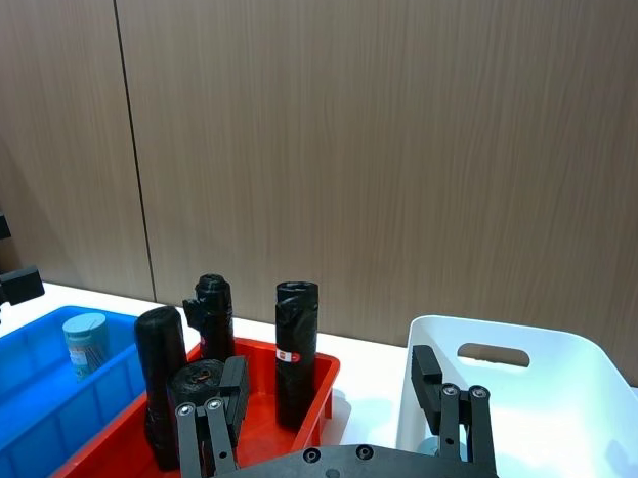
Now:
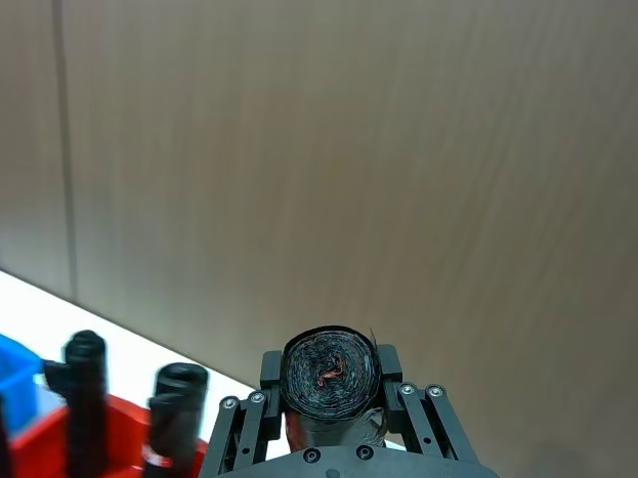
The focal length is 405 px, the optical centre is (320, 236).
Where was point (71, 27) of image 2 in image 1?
[136, 62]
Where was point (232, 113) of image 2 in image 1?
[282, 99]
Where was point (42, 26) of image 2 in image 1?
[112, 67]
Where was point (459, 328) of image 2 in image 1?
[497, 228]
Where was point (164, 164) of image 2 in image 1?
[228, 155]
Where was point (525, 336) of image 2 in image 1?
[552, 220]
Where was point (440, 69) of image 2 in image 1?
[443, 26]
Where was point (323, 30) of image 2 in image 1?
[346, 18]
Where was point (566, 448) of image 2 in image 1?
[606, 308]
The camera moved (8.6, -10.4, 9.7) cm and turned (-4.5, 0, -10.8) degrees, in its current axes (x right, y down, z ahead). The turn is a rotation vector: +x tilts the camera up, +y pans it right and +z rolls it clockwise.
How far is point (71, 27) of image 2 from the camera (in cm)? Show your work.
Match in image 1: (136, 62)
Lens distortion: small
Without the rotation = (136, 62) rotated by (4.5, 0, 10.8) degrees = (169, -10)
Shift in x = 169 − 71 = 98 px
Pixels from centre = 169 − 320 = -151 px
Depth = (focal length × move right − pixels from centre × move ahead) / shift = (405 × 8.6 − (-151) × 9.7) / 98 = (3483 − (-1464.7)) / 98 = 4947.7 / 98 = 50.5 cm
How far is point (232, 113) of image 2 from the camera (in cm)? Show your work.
Match in image 1: (282, 99)
Lens distortion: small
Without the rotation = (282, 99) rotated by (4.5, 0, 10.8) degrees = (311, 58)
Shift in x = 311 − 232 = 79 px
Pixels from centre = 311 − 320 = -9 px
Depth = (focal length × move right − pixels from centre × move ahead) / shift = (405 × 8.6 − (-9) × 9.7) / 79 = (3483 − (-87.3)) / 79 = 3570.3 / 79 = 45.2 cm
